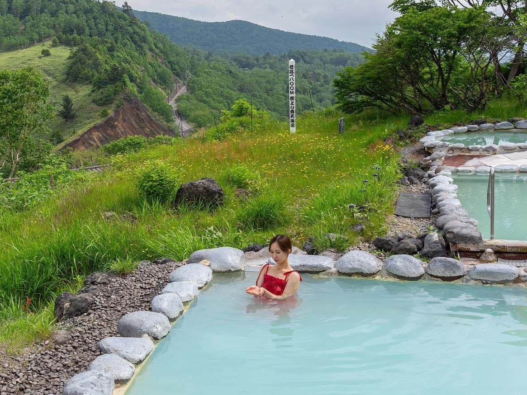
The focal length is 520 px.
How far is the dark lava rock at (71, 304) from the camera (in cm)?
412.5
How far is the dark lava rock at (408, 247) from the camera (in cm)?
521.9
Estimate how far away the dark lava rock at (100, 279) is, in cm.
473.4
